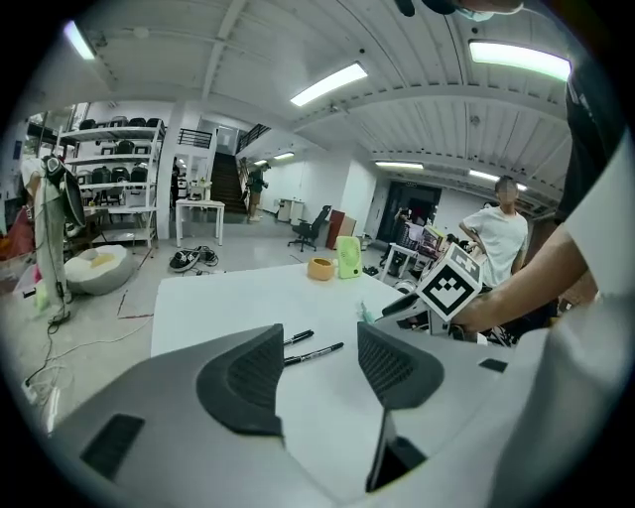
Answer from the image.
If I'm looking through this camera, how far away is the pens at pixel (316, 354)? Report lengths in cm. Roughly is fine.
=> 22
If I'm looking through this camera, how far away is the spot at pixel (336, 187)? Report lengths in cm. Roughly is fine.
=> 357
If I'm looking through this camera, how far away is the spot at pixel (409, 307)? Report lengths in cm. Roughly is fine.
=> 23
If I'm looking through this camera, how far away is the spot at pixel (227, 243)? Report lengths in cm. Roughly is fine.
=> 255
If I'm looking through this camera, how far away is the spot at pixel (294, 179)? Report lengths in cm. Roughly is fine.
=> 457
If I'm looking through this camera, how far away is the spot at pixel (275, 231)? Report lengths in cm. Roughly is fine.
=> 369
